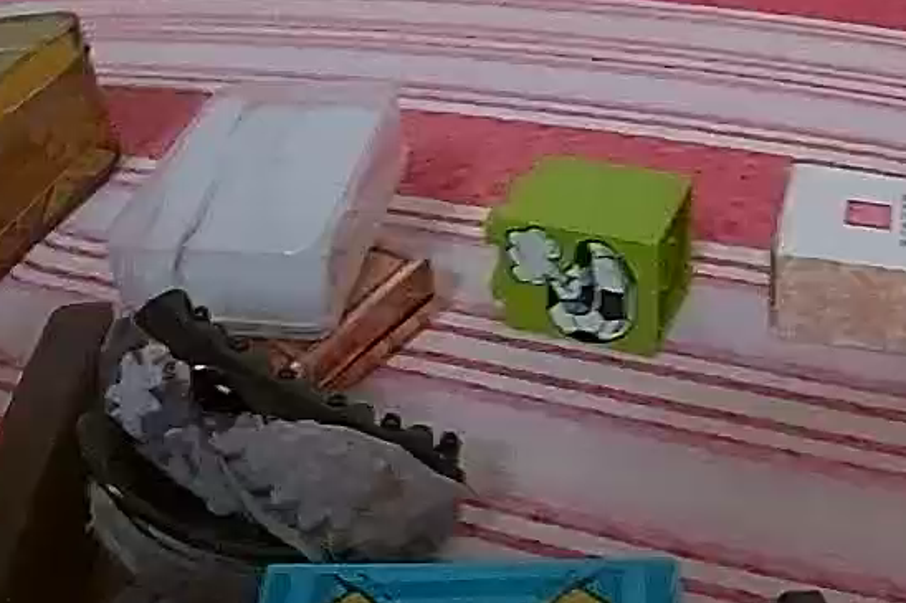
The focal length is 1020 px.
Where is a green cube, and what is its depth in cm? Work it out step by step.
Pixel: (586, 242)
Opposite edges: (573, 337), (600, 163)
Apparent size = sqrt((600 - 573)^2 + (337 - 163)^2) = 176 px
Actual size ≈ 4.1 cm
Depth = focal length * actual size / apparent size = 1020 * 4.1 / 176 = 23.8 cm
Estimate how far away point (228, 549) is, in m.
0.161
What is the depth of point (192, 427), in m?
0.171
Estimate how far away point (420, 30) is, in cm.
40.3
